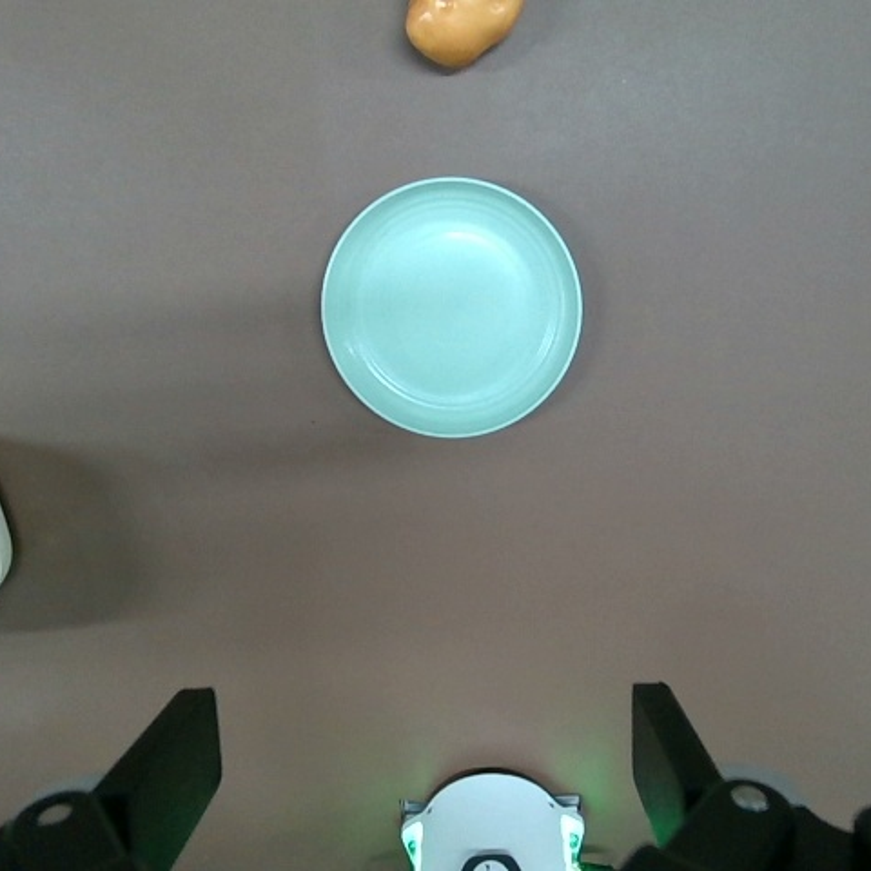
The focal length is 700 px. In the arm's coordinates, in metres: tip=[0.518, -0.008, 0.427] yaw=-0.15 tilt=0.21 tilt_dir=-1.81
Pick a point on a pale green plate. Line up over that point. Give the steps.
Pale green plate: pixel (452, 305)
Going straight down, the gripper lands at: (474, 328)
Gap right in the image ≈ -0.017 m
Gap up in the image ≈ 0.018 m
Image right, in the arm's axes = (cos(yaw), sin(yaw)) = (cos(-0.15), sin(-0.15)) = (0.989, -0.149)
Image up, in the arm's axes = (-sin(yaw), cos(yaw)) = (0.149, 0.989)
Move = gap right × image right + gap up × image up = -0.017 × (0.989, -0.149) + 0.018 × (0.149, 0.989) = (-0.014, 0.020) m
Target = tip + move = (0.518, -0.008) + (-0.014, 0.020) = (0.504, 0.012) m
Distance to move = √((-0.014)² + 0.020²) = 0.024 m
Lined up before moving (within 0.02 m)? 0.024 ≥ 0.02, so no
